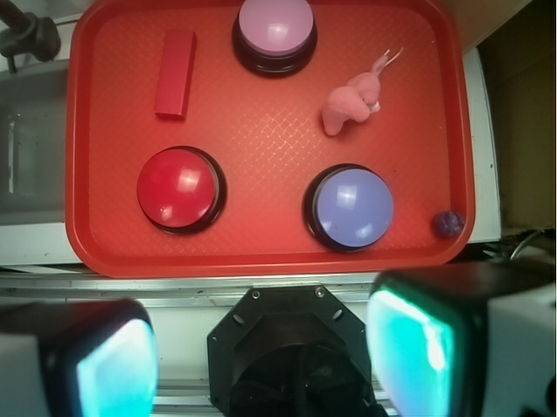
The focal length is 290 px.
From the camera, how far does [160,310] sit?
281 mm

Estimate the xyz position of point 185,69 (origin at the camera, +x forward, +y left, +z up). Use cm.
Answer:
(28.1, 7.9, 14.3)

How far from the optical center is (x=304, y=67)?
0.957 feet

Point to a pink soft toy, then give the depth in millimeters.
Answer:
(350,104), 244 millimeters

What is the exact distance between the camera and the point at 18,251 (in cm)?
28.3

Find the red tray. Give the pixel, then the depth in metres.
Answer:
[252,252], 0.286 metres

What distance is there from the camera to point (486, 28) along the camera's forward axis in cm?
25.2

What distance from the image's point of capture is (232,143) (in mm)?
289

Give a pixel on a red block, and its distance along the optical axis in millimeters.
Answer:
(175, 73), 281 millimeters

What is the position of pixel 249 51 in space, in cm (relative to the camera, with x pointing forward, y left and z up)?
(27.4, 1.5, 15.7)

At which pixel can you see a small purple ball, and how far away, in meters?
[447,223], 0.275 meters

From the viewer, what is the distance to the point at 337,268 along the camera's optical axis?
278 mm

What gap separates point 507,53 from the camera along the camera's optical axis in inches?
10.71

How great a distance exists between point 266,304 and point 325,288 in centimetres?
5.8

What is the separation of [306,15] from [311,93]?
0.072 m

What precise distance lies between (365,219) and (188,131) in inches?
7.54

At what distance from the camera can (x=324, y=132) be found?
0.292 metres

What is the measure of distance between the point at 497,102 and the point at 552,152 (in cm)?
8.5

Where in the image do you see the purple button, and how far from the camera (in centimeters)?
(352, 206), 25.5 centimeters

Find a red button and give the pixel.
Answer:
[178,187]
